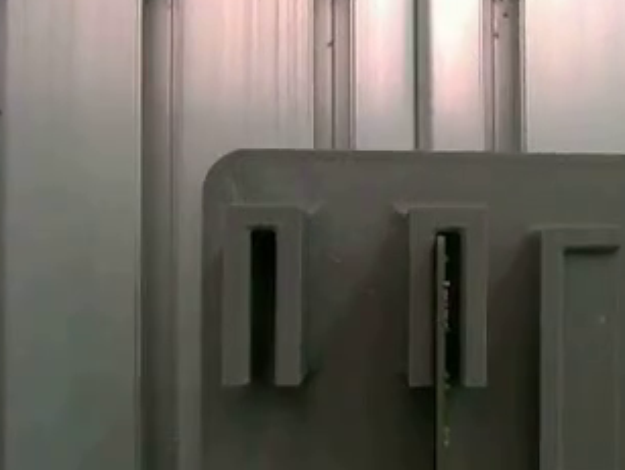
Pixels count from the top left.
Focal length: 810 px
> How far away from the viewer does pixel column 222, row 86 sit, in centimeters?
Around 19 cm.
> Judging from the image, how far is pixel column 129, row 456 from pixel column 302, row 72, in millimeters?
Around 97 mm.
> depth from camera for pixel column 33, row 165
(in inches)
Around 8 in.
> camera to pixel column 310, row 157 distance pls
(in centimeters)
Around 18 cm.
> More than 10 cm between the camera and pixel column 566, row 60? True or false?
True.
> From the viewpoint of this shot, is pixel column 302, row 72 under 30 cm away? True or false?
True.
